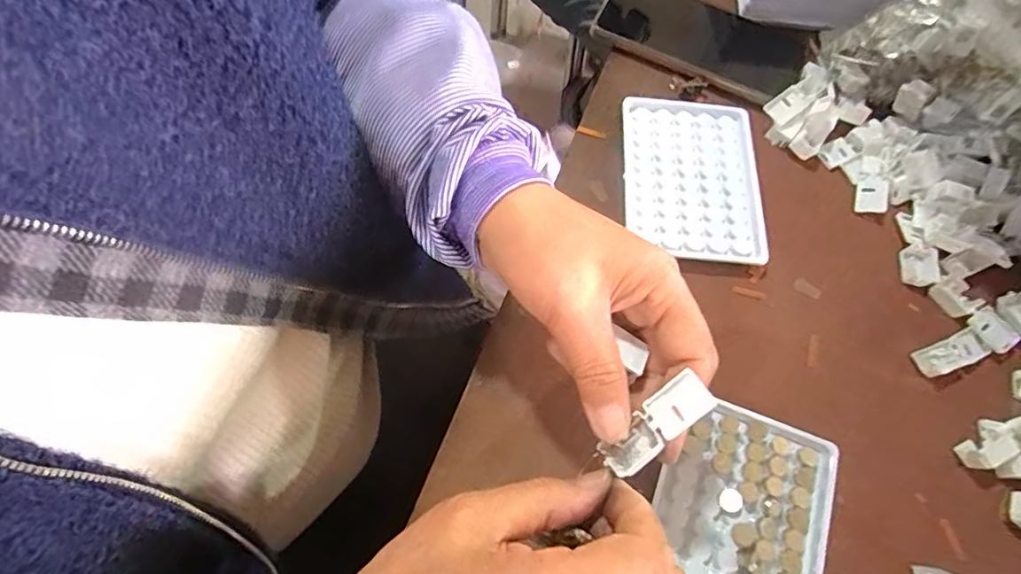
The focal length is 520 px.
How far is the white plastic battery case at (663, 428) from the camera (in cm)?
23.3
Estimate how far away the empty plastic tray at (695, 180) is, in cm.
37.2
